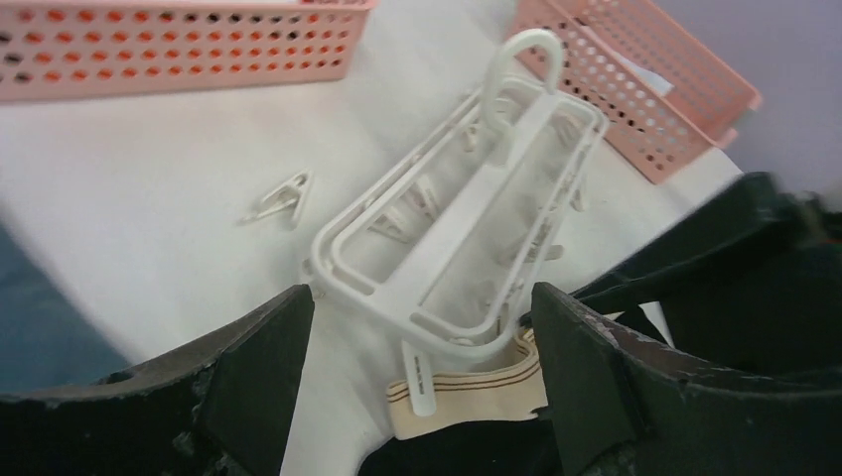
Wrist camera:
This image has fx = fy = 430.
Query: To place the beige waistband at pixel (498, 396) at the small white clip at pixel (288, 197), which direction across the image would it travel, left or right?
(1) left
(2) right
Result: 1
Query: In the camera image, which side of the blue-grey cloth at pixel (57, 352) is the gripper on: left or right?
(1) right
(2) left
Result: 1
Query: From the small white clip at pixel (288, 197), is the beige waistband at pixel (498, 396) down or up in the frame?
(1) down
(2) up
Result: 1
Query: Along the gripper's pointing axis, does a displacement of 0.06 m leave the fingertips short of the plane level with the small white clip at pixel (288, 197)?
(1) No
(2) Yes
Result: 2
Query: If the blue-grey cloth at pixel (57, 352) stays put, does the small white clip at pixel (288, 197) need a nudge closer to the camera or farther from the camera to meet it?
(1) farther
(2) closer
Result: 2
